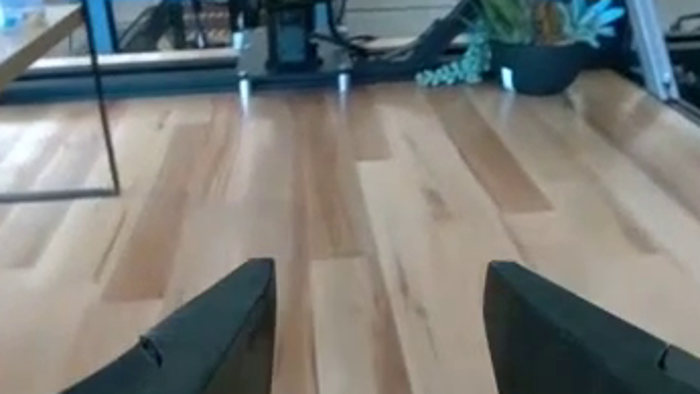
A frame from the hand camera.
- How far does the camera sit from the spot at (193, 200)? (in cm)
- 50.3 centimetres
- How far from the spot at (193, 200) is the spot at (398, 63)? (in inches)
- 12.8 inches
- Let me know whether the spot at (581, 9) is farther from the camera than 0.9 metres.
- no
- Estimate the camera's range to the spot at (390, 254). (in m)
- 0.429 metres
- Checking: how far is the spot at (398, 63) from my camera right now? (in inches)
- 28.8 inches
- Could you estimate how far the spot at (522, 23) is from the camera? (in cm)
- 64.1 centimetres
